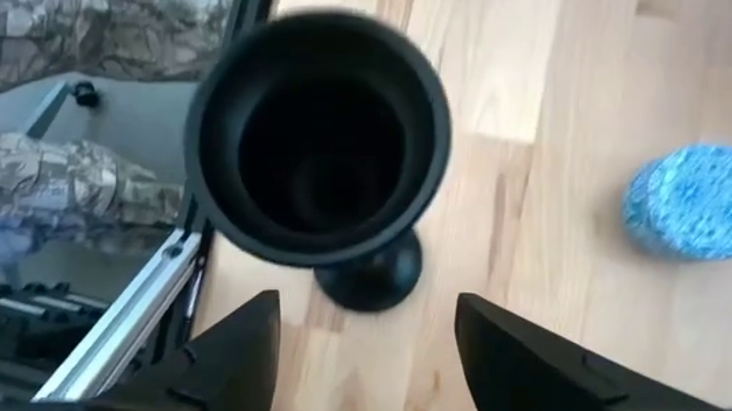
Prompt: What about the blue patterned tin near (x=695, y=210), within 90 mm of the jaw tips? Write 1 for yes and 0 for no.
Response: 0

